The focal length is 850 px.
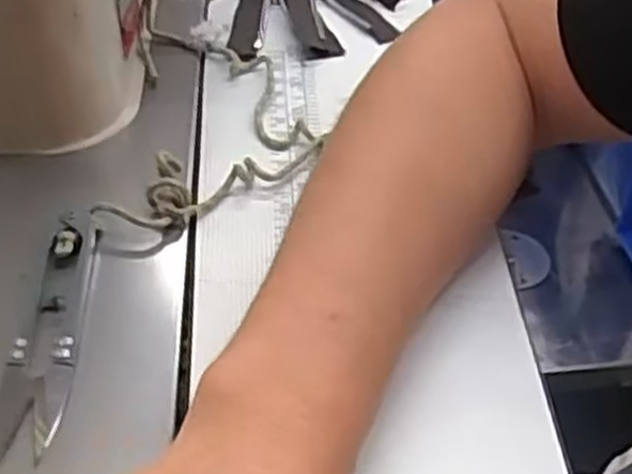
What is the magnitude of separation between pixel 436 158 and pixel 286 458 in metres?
0.123

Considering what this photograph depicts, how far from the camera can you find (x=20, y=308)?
0.295 meters

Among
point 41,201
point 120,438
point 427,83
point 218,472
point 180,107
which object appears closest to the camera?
point 218,472

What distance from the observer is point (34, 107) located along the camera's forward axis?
370 millimetres

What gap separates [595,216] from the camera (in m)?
0.723

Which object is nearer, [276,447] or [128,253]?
[276,447]

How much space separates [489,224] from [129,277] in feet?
0.438

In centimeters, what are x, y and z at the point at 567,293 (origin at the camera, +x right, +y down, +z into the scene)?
(19.3, 4.6, 67.5)

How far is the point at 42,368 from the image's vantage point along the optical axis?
276 mm

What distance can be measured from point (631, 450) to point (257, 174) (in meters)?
0.293

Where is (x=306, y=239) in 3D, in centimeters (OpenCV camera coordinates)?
(-0.4, 0.1, 27.4)

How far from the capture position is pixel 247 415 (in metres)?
0.229

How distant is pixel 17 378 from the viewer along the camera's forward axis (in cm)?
27.3

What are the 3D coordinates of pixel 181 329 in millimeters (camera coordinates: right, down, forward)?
(-50, 34, 300)

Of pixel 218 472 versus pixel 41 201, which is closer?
pixel 218 472

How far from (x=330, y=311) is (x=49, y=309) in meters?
0.109

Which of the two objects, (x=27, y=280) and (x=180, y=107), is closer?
(x=27, y=280)

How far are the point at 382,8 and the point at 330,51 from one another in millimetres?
48

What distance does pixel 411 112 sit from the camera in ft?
0.977

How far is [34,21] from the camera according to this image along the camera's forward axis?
335 mm

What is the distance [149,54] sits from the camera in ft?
1.350

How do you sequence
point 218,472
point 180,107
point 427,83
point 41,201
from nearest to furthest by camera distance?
point 218,472 < point 427,83 < point 41,201 < point 180,107

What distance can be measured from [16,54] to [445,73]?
172 millimetres
